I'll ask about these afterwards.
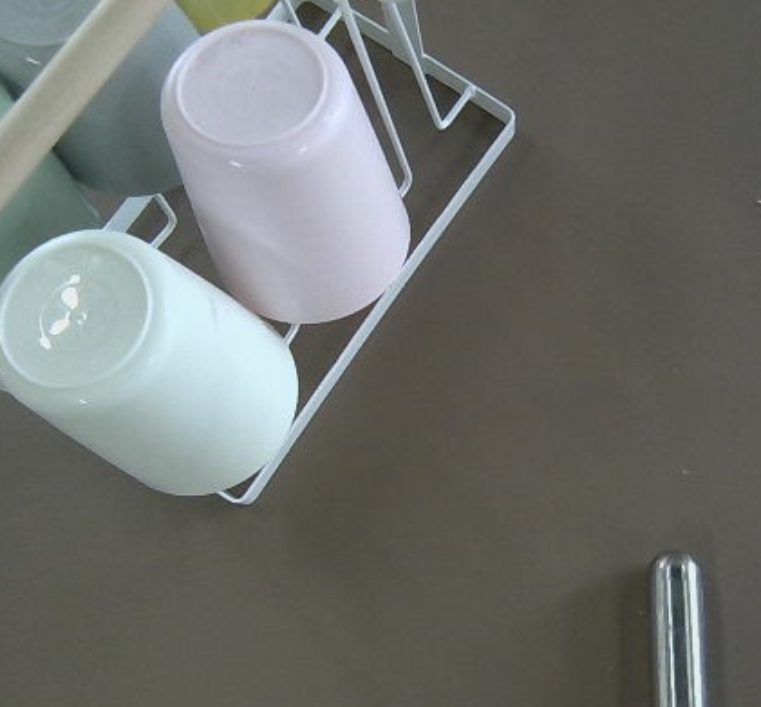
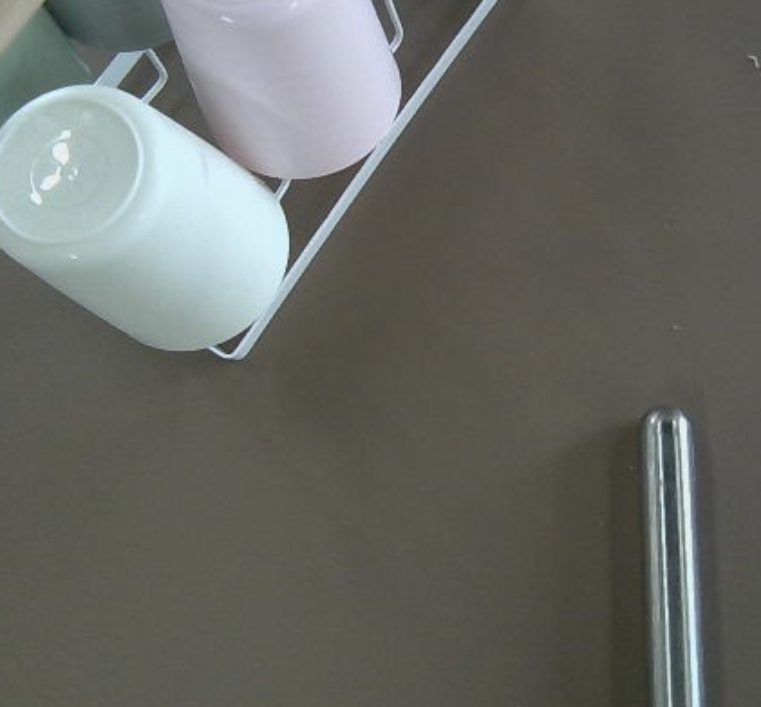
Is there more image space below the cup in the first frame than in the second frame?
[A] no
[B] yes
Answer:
A
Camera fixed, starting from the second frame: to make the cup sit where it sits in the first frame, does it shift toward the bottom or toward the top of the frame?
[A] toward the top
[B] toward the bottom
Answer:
B
